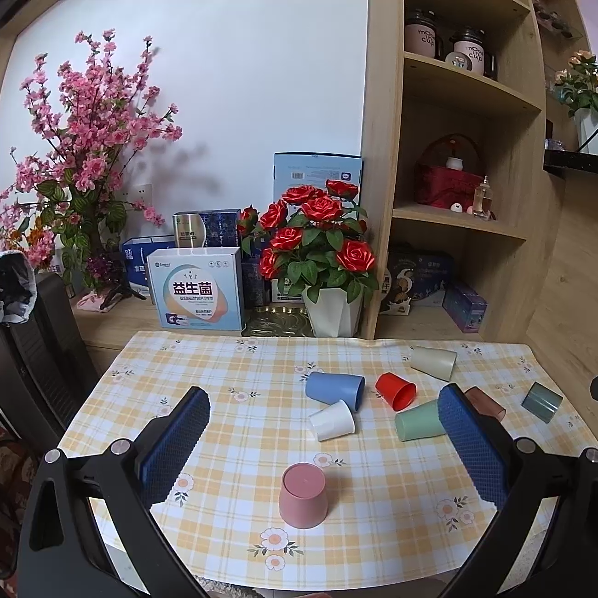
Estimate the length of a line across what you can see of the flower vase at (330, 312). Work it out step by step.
Real span ≈ 13.1 cm
Edges: (307, 311), (358, 314)
Span in pixels = sqrt((358 - 307)^2 + (314 - 311)^2) = 51 px
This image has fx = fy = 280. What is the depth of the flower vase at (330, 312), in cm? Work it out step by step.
Depth = focal length * real span / span in pixels = 280 * 13.1 / 51 = 71.9 cm
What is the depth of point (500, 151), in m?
0.65
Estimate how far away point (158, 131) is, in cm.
60.3
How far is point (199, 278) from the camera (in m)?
0.72
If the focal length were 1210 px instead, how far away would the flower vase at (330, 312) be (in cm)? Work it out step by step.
Depth = focal length * real span / span in pixels = 1210 * 13.1 / 51 = 310.8 cm
